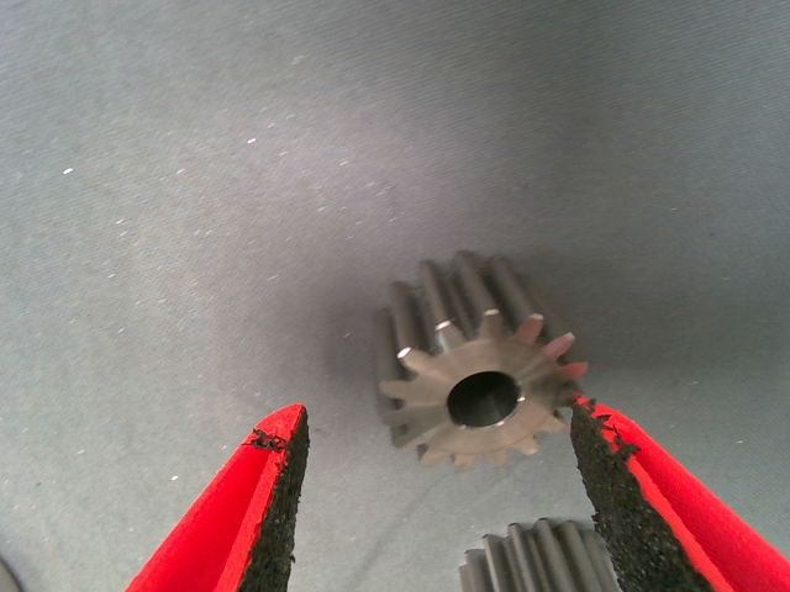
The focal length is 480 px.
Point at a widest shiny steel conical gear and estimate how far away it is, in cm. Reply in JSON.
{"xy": [467, 333], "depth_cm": 8.6}
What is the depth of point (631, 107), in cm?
9.4
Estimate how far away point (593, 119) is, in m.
0.094
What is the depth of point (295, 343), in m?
0.115
